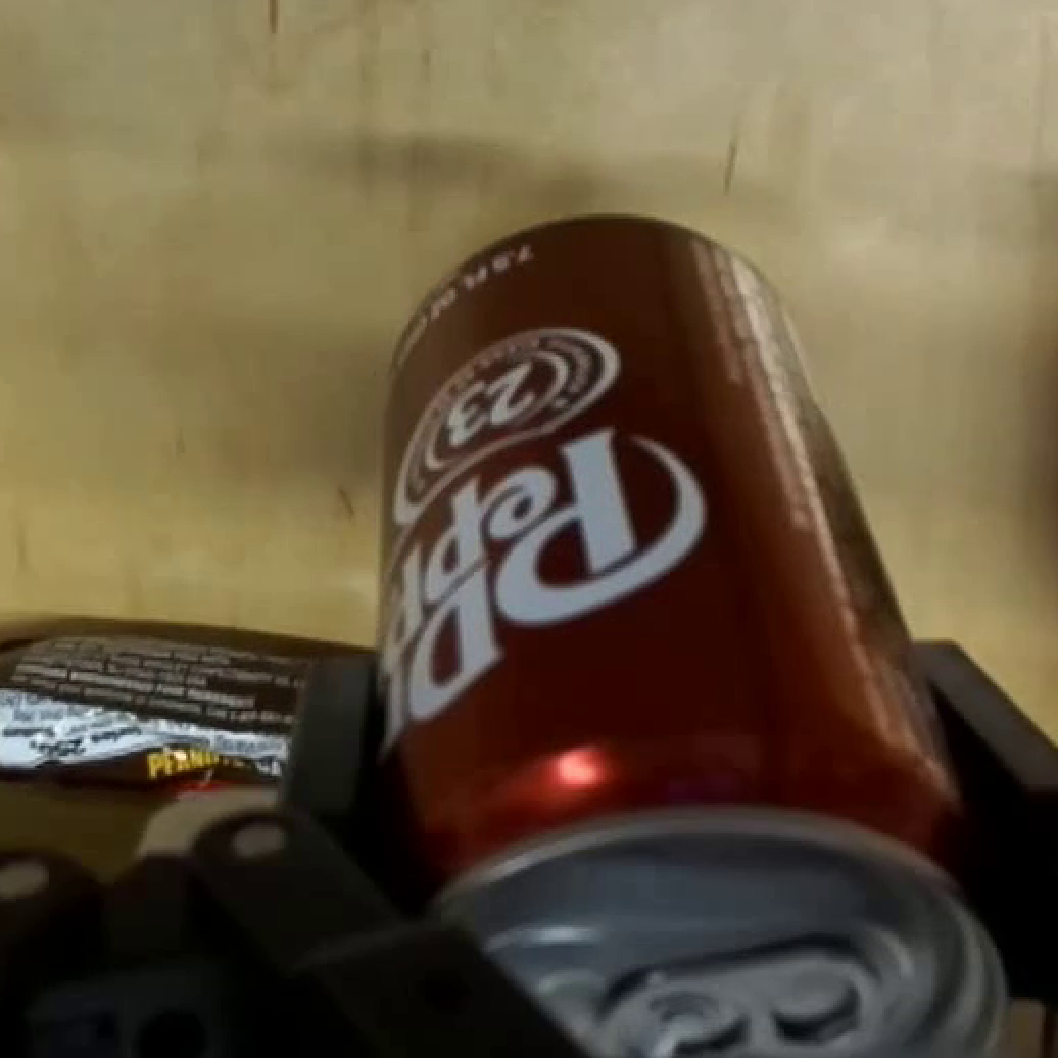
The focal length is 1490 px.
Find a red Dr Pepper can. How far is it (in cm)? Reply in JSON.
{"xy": [664, 768], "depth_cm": 12.4}
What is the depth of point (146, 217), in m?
0.253
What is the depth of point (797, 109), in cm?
22.7
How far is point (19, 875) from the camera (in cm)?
11.7
